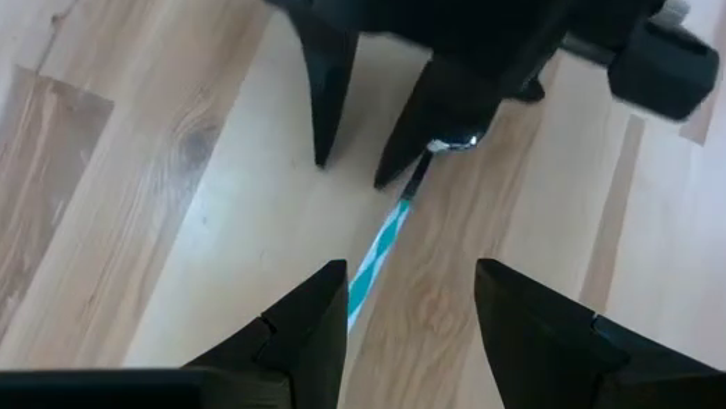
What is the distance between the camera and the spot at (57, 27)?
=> 187mm.
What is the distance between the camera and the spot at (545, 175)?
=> 212mm.
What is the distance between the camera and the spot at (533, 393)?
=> 76mm.
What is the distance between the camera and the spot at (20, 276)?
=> 177mm.
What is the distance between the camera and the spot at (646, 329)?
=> 213mm.
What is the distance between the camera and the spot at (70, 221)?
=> 182mm.
